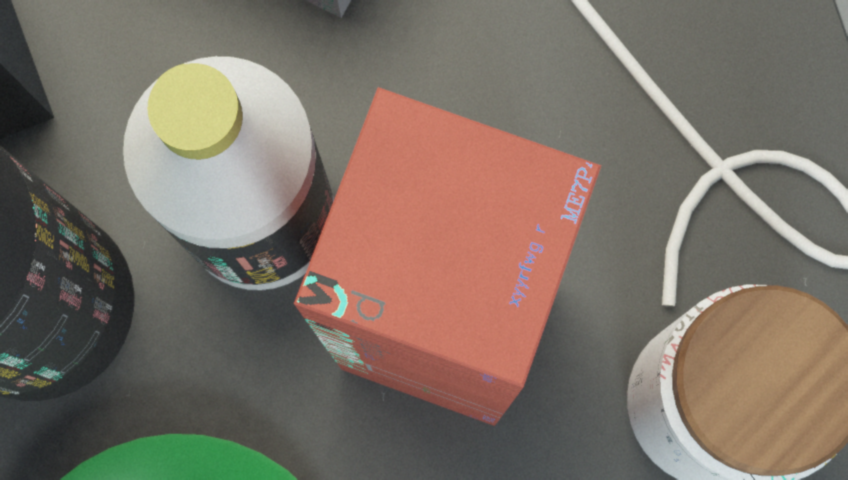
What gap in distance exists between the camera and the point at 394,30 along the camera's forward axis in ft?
2.109

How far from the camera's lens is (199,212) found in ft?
1.612

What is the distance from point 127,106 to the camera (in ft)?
2.090

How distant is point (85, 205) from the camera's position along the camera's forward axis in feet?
2.062

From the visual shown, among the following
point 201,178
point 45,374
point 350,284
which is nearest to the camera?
point 350,284

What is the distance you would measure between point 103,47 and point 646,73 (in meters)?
0.252

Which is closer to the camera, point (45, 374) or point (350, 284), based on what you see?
point (350, 284)

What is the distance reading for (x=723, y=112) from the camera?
2.079 ft

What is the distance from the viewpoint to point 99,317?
0.564 meters

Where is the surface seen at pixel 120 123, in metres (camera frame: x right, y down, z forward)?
(-0.140, -0.054, 0.636)

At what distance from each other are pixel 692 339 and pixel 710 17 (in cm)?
20.5

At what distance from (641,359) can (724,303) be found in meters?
0.094

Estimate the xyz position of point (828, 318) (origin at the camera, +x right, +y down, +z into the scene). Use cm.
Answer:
(14.6, 2.8, 49.7)

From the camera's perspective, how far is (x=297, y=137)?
0.501m

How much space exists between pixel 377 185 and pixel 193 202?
9.9 cm

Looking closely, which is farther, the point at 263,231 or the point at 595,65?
the point at 595,65

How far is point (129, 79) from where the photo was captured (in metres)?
0.640
